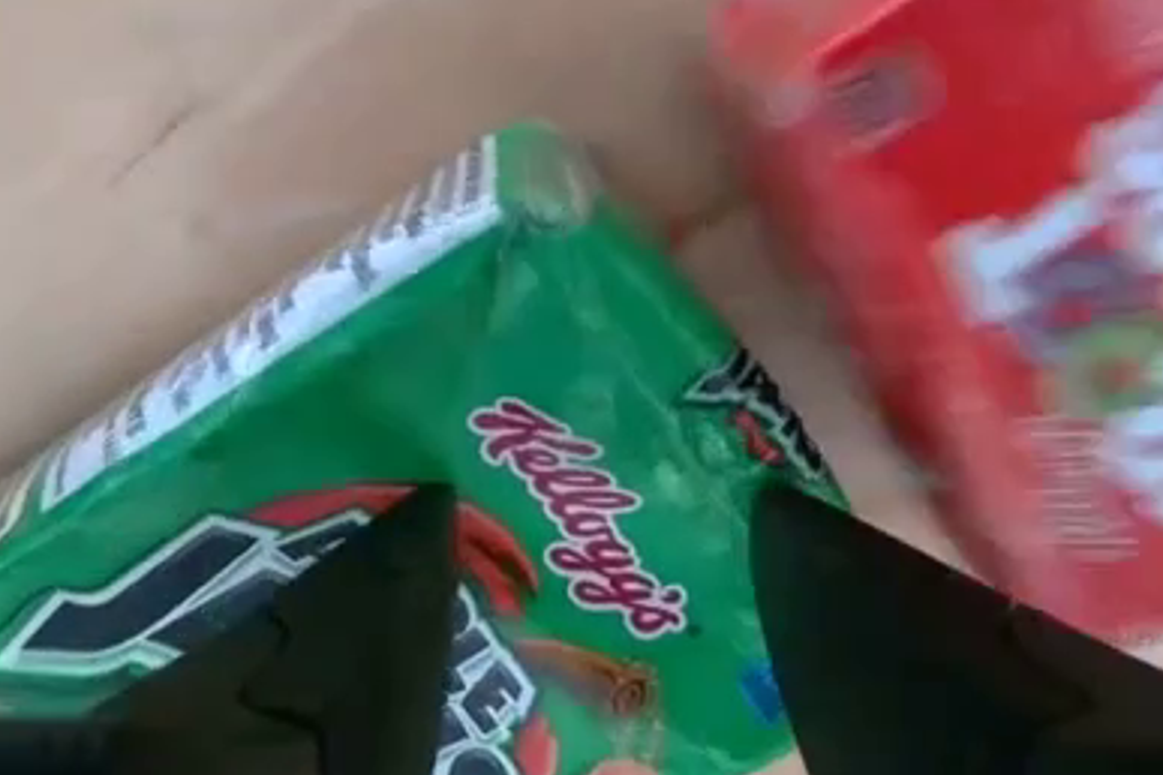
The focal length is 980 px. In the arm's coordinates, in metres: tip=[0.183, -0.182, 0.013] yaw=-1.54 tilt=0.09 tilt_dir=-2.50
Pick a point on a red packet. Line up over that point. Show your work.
Red packet: at (1098, 70)
Where the gripper would land: (612, 535)
Gap right in the picture ≈ 0.031 m
Gap up in the picture ≈ 0.053 m
Picture right, in the arm's axes = (cos(yaw), sin(yaw)) = (cos(-1.54), sin(-1.54)) = (0.031, -1.000)
Picture up, in the arm's axes = (-sin(yaw), cos(yaw)) = (1.000, 0.031)
Move = gap right × picture right + gap up × picture up = 0.031 × (0.031, -1.000) + 0.053 × (1.000, 0.031) = (0.054, -0.029) m
New position = tip + move = (0.183, -0.182) + (0.054, -0.029) = (0.237, -0.211) m
Distance to move = √(0.054² + (-0.029)²) = 0.061 m
Lined up to begin with (within 0.02 m)? 0.061 ≥ 0.02, so no
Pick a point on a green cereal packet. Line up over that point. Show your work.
Green cereal packet: at (491, 355)
Where the gripper would land: (612, 535)
Gap right in the picture ≈ -0.012 m
Gap up in the picture ≈ 0.025 m
Picture right, in the arm's axes = (cos(yaw), sin(yaw)) = (cos(-1.54), sin(-1.54)) = (0.031, -1.000)
Picture up, in the arm's axes = (-sin(yaw), cos(yaw)) = (1.000, 0.031)
Move = gap right × picture right + gap up × picture up = -0.012 × (0.031, -1.000) + 0.025 × (1.000, 0.031) = (0.025, 0.013) m
New position = tip + move = (0.183, -0.182) + (0.025, 0.013) = (0.208, -0.169) m
Distance to move = √(0.025² + 0.013²) = 0.028 m
Lined up to begin with (within 0.02 m)? 0.028 ≥ 0.02, so no
